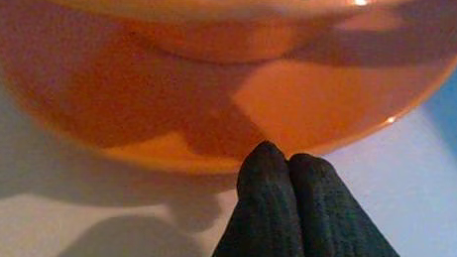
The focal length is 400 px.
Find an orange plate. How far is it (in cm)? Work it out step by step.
Pixel: (211, 105)
Endpoints: (5, 82), (453, 70)
Span in pixels = √((453 − 5)² + (82 − 70)²) = 448 px
True span ≈ 15.9 cm
Depth = focal length × true span / span in pixels = 400 × 15.9 / 448 = 14.2 cm
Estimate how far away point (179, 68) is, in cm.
15.7
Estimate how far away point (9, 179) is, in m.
0.137
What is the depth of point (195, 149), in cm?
13.6
